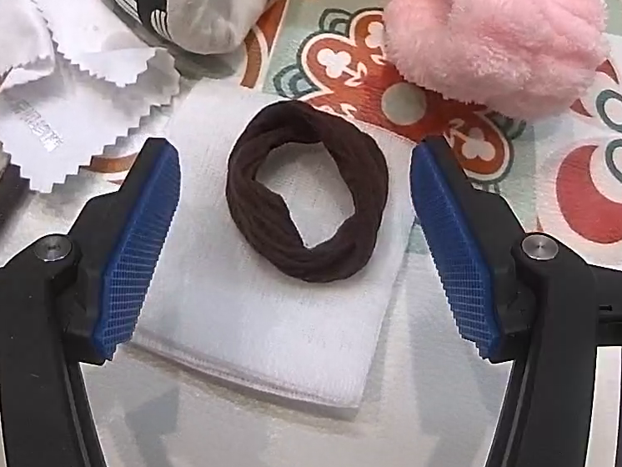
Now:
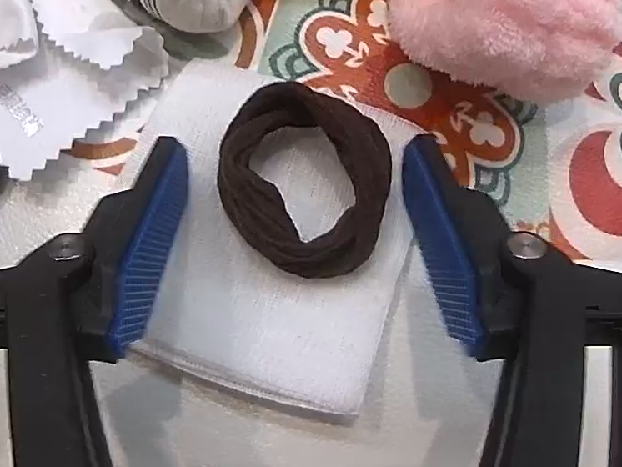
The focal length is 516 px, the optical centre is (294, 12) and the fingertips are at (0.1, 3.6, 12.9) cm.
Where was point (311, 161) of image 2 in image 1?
[313, 174]
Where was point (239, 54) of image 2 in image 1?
[245, 74]
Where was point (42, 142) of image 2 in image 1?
[62, 157]
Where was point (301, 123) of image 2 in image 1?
[304, 139]
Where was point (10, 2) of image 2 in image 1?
[26, 21]
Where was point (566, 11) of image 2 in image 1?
[550, 34]
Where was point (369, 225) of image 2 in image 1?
[368, 233]
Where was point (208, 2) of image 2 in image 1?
[216, 25]
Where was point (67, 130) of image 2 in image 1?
[86, 146]
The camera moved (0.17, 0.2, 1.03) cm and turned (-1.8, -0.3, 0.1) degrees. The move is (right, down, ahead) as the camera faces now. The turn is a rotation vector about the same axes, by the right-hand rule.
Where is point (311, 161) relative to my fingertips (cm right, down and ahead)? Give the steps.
Same point in image 1: (313, 174)
Lens distortion: small
With the camera's turn undone = (313, 174) rotated by (1.8, 0.3, -0.1) degrees = (316, 156)
Disparity in x = 316 - 311 = 5 px, too small to triangulate
Depth by eye ~ 13.5 cm
Right of the camera = (x - centre x) * depth / focal length = (311 - 294) * 13.5 / 516 = 0.4 cm
Down from the camera = (y - centre y) * depth / focal length = (161 - 12) * 13.5 / 516 = 3.9 cm
From the fingertips = (right, down, depth) - fingertips = (0.4, 3.9, 13.5) - (0.1, 3.6, 12.9) = (0.3, 0.3, 0.6) cm
Would closing now pinch that exact spot? yes
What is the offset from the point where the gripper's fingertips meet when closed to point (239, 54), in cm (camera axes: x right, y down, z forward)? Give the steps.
Same point in image 1: (245, 74)
Lens distortion: small
With the camera's turn undone = (245, 74) rotated by (1.8, 0.3, -0.1) degrees = (248, 58)
Disparity in x = 248 - 239 = 9 px, too small to triangulate
Depth by eye ~ 15.9 cm
Right of the camera = (x - centre x) * depth / focal length = (239 - 294) * 15.9 / 516 = -1.7 cm
Down from the camera = (y - centre y) * depth / focal length = (54 - 12) * 15.9 / 516 = 1.3 cm
From the fingertips = (right, down, depth) - fingertips = (-1.7, 1.3, 15.9) - (0.1, 3.6, 12.9) = (-1.8, -2.3, 3.0) cm
Would closing now pinch that exact spot? no
